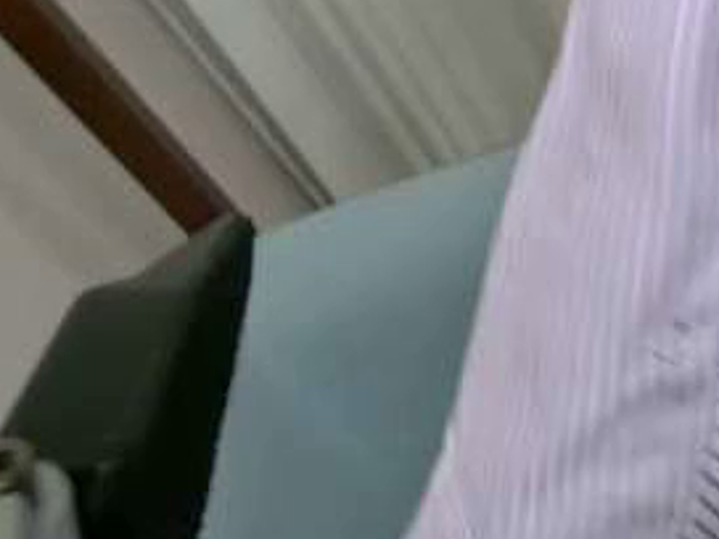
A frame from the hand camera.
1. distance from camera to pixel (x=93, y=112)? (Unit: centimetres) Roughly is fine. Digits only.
70
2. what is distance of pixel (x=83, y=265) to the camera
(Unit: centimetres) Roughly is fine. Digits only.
79
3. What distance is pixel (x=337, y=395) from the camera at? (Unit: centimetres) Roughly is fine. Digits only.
75
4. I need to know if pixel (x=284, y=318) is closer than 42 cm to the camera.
Nope.
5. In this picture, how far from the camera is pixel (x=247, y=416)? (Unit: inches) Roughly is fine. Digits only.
27
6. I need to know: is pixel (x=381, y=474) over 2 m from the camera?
Nope.
